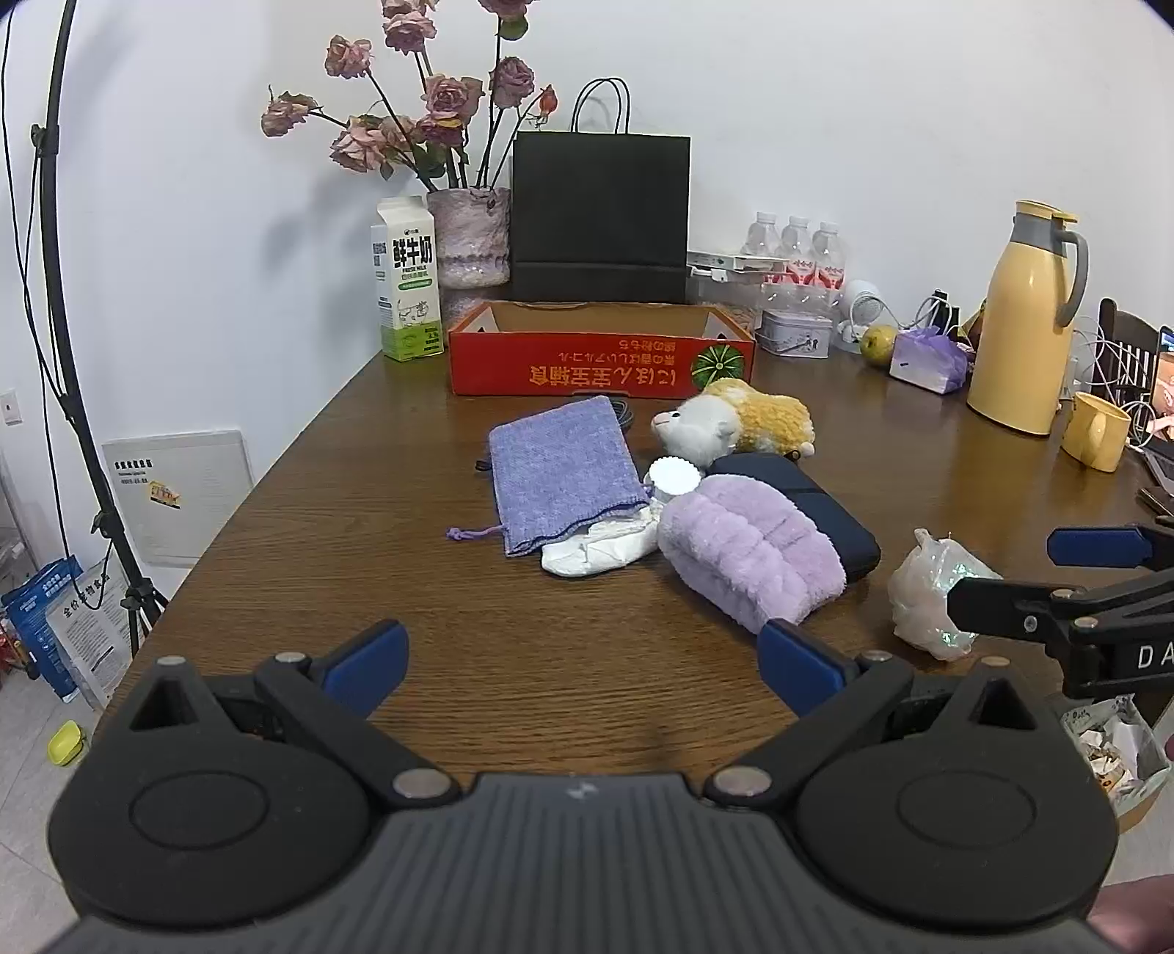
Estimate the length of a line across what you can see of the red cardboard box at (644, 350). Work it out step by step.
Actual span ~ 31.8 cm
Edge pixels: (448, 347), (753, 352)
Span in the image = sqrt((753 - 448)**2 + (352 - 347)**2) = 305 px
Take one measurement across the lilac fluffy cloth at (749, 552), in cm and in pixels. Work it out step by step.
Actual span ~ 6.5 cm
Edge pixels: (706, 597), (795, 507)
Span in the image = sqrt((795 - 706)**2 + (597 - 507)**2) = 127 px
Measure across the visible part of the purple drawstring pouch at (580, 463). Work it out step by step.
Actual span ~ 9.5 cm
Edge pixels: (495, 497), (626, 446)
Span in the image = sqrt((626 - 495)**2 + (497 - 446)**2) = 141 px
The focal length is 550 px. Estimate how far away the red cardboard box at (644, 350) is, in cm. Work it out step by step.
Distance = focal length * actual span / span in the image = 550 * 31.8 / 305 = 57.3 cm
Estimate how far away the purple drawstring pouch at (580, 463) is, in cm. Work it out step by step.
Distance = focal length * actual span / span in the image = 550 * 9.5 / 141 = 37.1 cm
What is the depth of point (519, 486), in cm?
36.7
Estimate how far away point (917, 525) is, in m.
0.352
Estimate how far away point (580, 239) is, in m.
0.712
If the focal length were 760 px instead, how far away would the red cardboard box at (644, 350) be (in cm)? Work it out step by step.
Distance = focal length * actual span / span in the image = 760 * 31.8 / 305 = 79.2 cm
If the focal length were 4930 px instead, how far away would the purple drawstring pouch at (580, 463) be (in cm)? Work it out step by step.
Distance = focal length * actual span / span in the image = 4930 * 9.5 / 141 = 332.2 cm
